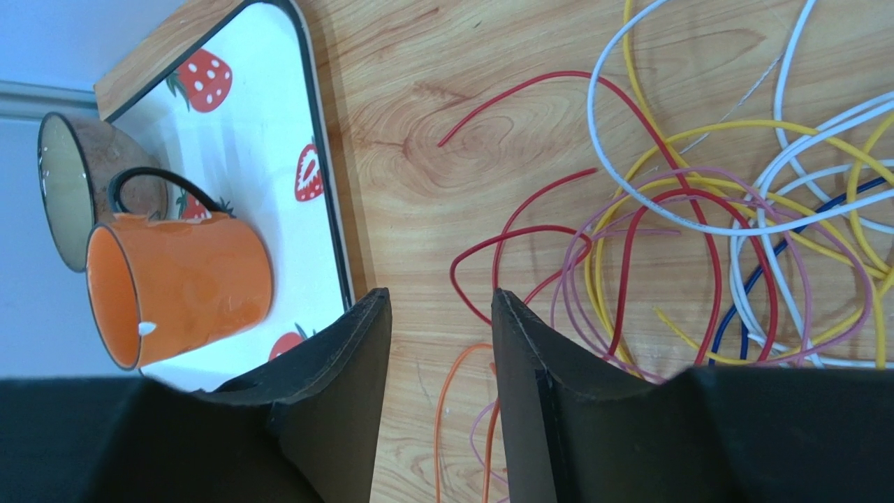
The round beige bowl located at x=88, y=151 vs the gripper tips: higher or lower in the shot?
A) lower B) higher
B
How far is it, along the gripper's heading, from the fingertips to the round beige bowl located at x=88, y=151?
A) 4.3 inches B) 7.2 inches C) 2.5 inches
B
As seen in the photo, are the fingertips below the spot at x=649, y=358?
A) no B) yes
A
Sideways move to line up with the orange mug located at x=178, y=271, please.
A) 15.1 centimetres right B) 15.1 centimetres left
B
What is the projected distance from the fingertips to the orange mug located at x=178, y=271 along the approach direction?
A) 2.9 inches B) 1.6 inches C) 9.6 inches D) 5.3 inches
A
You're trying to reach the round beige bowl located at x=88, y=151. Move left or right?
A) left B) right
A
